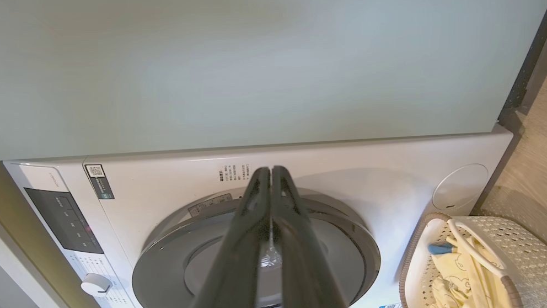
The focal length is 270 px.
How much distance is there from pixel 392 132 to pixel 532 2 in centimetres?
24.0

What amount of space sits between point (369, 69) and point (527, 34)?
0.747 feet

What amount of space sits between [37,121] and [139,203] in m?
0.173

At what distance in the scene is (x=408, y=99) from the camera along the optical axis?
375 millimetres

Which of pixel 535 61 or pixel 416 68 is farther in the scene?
pixel 535 61

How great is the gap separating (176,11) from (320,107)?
0.209 metres

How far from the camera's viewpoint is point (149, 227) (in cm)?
44.9

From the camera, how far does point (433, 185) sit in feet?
1.575

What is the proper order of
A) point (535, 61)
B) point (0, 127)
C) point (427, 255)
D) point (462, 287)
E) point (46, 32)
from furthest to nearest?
point (427, 255) → point (462, 287) → point (535, 61) → point (0, 127) → point (46, 32)

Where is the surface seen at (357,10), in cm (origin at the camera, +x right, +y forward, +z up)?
(9.7, 30.1, 16.6)

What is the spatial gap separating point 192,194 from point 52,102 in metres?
0.216

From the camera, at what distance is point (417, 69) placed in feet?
1.153

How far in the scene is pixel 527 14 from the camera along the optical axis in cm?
32.7

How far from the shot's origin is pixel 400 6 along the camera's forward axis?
0.304m

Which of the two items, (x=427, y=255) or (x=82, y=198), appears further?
(x=427, y=255)

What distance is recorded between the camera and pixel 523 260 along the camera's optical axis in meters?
0.383

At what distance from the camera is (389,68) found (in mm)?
345

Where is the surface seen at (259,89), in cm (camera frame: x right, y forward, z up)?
(-1.8, 33.9, 8.3)

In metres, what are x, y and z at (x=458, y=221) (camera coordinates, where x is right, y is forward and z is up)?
(0.303, 0.441, -0.111)

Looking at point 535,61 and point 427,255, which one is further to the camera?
point 427,255

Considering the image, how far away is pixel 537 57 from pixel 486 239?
0.965 feet

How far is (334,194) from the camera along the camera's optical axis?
1.505 feet

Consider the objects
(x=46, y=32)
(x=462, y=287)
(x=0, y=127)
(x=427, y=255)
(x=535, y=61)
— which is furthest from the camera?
(x=427, y=255)
